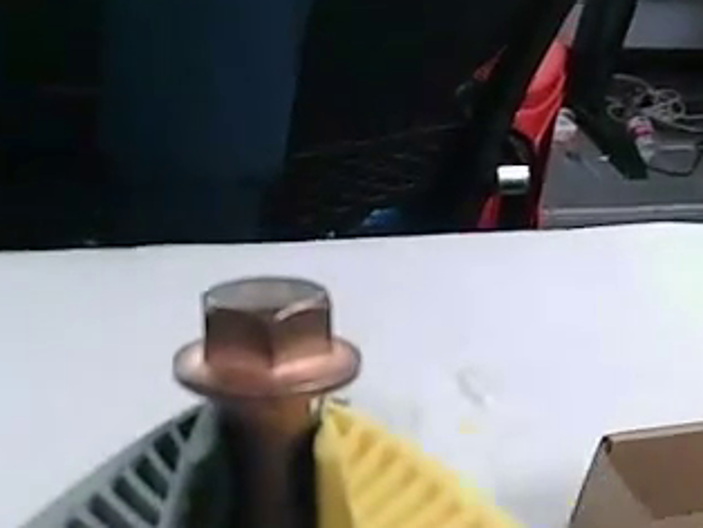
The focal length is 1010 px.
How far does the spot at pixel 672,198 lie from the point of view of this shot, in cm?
227.1
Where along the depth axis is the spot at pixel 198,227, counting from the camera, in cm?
74.2
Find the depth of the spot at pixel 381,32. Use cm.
77.5
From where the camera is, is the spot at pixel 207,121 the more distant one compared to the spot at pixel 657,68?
Nope.
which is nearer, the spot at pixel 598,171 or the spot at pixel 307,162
spot at pixel 307,162
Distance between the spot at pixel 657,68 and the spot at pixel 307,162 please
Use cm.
218.1
